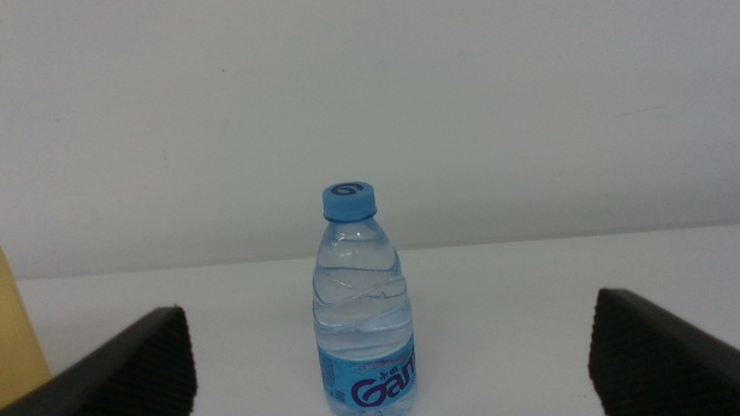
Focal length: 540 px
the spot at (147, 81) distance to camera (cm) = 57.3
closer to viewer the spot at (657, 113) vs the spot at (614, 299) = spot at (614, 299)
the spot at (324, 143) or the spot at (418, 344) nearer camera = spot at (418, 344)
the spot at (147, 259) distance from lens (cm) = 65.2
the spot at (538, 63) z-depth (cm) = 57.9
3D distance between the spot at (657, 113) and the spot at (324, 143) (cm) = 36.8
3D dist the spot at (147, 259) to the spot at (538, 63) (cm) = 50.0
